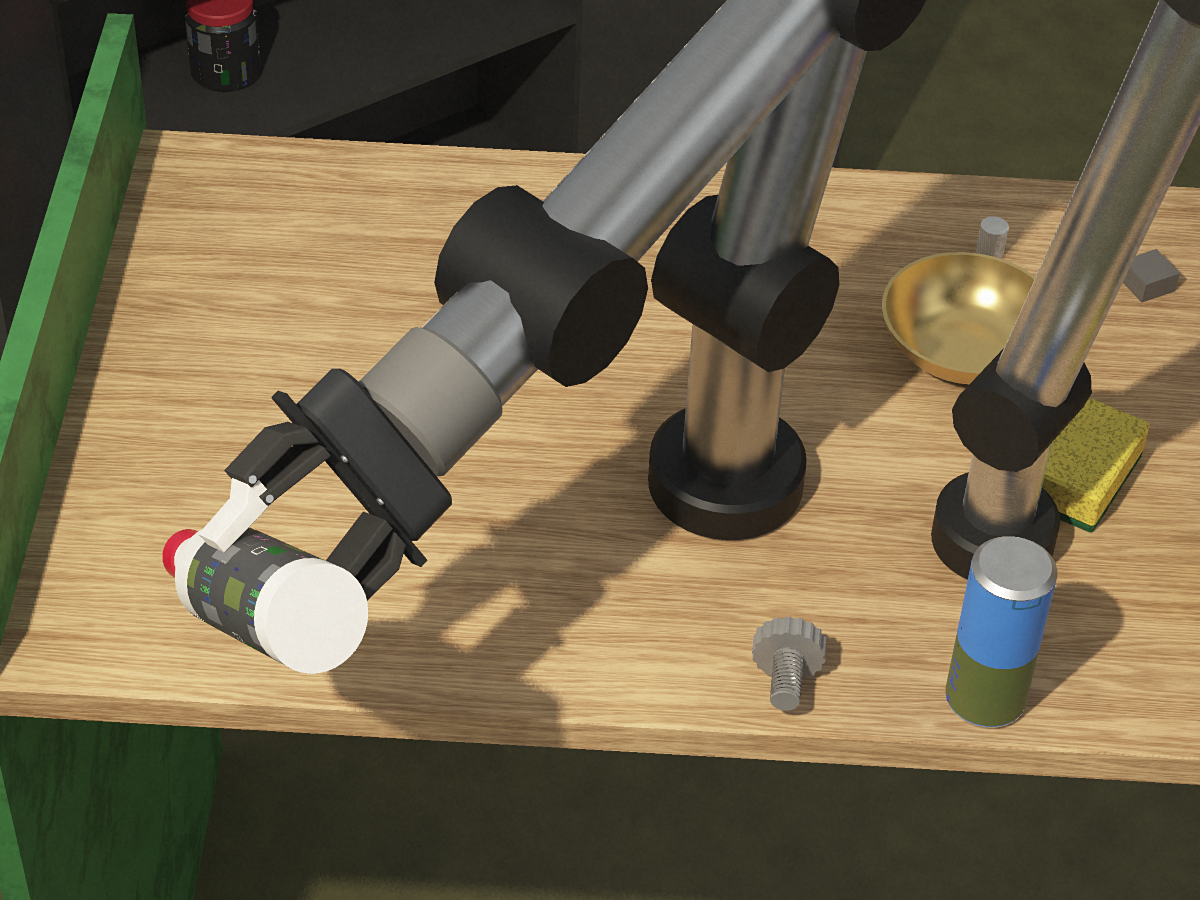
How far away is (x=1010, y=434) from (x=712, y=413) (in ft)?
0.66

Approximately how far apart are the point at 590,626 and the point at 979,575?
0.911 ft

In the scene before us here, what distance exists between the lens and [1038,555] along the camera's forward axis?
1567 millimetres

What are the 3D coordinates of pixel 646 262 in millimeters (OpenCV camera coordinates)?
(36, -144, 1948)

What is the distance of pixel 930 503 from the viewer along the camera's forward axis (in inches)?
70.07

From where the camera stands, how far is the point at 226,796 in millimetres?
2599

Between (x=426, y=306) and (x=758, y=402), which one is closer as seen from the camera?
(x=758, y=402)

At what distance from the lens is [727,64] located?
4.797ft

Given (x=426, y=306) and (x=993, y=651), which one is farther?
(x=426, y=306)

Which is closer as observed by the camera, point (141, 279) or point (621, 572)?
point (621, 572)

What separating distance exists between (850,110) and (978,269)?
1.55 metres

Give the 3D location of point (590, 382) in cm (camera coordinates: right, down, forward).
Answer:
(-0.7, -4.9, 185.4)

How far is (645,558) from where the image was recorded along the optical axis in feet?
5.69

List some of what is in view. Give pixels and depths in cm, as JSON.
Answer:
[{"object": "bottle", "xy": [271, 597], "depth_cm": 129.7}, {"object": "bowl", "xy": [954, 311], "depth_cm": 191.2}]

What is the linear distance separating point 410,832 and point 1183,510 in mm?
1055

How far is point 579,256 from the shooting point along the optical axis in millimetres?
1410

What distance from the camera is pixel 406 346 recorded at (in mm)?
1408

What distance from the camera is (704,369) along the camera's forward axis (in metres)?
1.67
